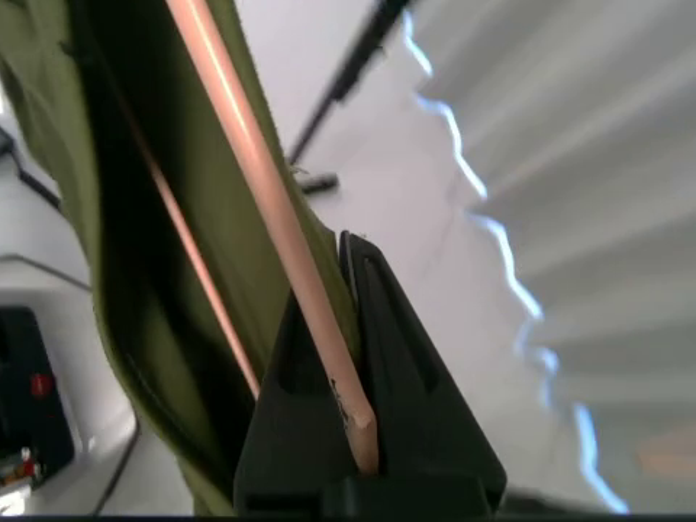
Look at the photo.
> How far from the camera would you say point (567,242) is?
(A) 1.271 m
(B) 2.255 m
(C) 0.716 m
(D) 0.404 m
A
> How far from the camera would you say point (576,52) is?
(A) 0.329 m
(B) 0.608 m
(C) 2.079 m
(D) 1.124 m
D
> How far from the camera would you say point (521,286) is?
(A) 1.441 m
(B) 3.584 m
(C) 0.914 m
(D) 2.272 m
A
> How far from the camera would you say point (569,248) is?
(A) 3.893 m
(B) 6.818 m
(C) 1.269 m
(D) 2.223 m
C
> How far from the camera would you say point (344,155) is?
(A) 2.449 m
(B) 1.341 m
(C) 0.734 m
B
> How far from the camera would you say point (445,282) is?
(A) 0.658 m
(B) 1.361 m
B
